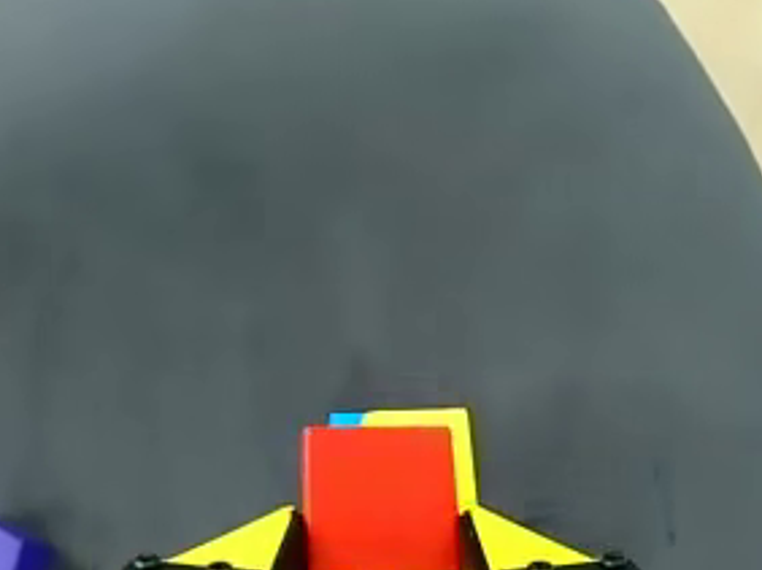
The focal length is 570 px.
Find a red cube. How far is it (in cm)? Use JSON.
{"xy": [379, 509], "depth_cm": 10.9}
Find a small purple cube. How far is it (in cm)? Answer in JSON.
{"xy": [1, 563], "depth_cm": 16.2}
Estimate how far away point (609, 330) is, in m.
0.289
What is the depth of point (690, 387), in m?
0.283
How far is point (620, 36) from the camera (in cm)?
42.8
